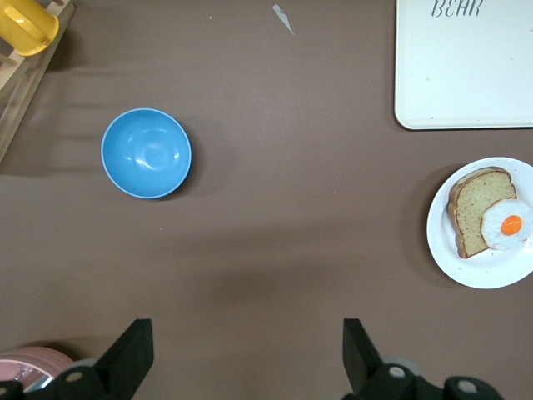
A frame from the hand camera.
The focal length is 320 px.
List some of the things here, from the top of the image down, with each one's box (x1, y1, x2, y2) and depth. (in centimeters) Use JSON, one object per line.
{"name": "yellow mug", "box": [0, 0, 59, 56], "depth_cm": 41.3}
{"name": "wooden rack", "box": [0, 0, 75, 162], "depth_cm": 47.9}
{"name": "white tray", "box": [395, 0, 533, 129], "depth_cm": 52.5}
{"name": "blue bowl", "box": [101, 108, 192, 198], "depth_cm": 52.2}
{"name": "white plate", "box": [426, 158, 533, 288], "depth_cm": 55.1}
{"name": "bread slice", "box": [448, 167, 516, 258], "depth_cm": 51.2}
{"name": "fried egg", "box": [481, 198, 533, 250], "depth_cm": 51.8}
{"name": "pink bowl", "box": [0, 347, 72, 388], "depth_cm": 49.0}

